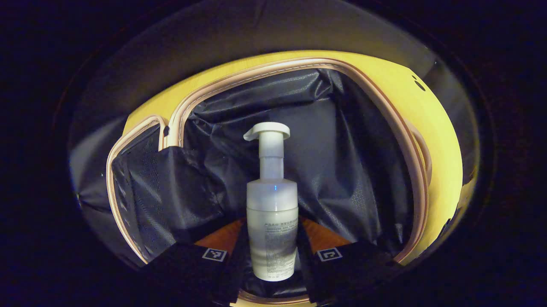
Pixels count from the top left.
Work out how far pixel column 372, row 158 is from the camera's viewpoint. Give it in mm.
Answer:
Around 130 millimeters.
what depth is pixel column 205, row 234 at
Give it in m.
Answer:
Maybe 0.10 meters.
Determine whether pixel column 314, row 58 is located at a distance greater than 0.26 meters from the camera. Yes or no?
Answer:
No.
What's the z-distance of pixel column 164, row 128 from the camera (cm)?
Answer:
Close to 11 centimeters.
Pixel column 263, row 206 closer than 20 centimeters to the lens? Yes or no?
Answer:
Yes.
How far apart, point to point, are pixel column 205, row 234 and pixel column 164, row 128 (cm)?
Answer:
Around 13 centimeters.
